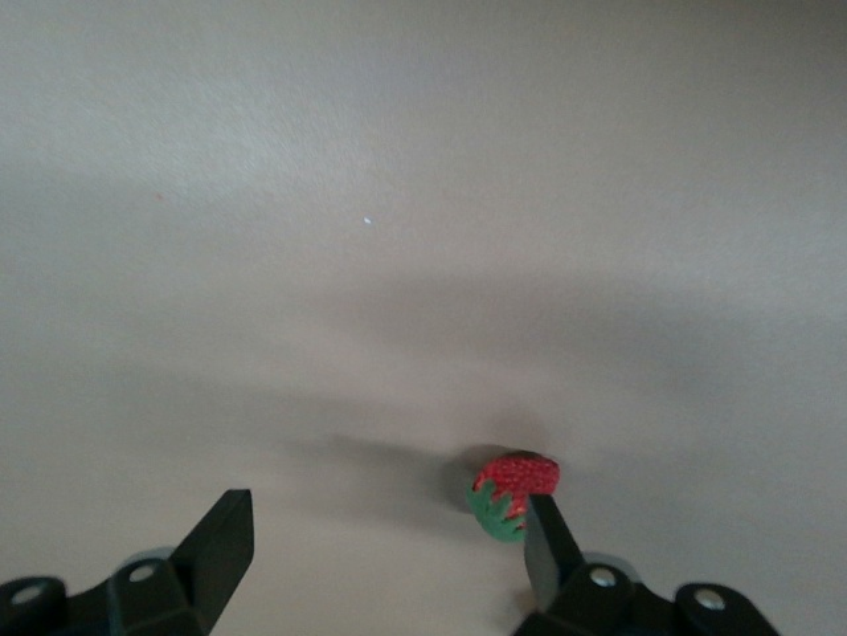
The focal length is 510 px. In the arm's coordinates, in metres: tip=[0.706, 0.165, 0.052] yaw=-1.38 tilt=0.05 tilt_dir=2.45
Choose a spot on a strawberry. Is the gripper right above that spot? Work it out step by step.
Strawberry: at (516, 476)
Where the gripper would land: (405, 441)
Offset right in the picture: about 0.045 m
Offset up in the picture: about -0.008 m
Picture right, in the arm's axes = (cos(yaw), sin(yaw)) = (cos(-1.38), sin(-1.38)) = (0.190, -0.982)
Picture up, in the arm's axes = (-sin(yaw), cos(yaw)) = (0.982, 0.190)
Move = offset right * picture right + offset up * picture up = 0.045 * (0.190, -0.982) + (-0.008) * (0.982, 0.190) = (0.001, -0.046) m
Goal = tip + move = (0.706, 0.165) + (0.001, -0.046) = (0.707, 0.119) m
Length of the move = sqrt(0.001^2 + (-0.046)^2) = 0.046 m
Lined up (within 0.02 m)? 0.046 >= 0.02, so no
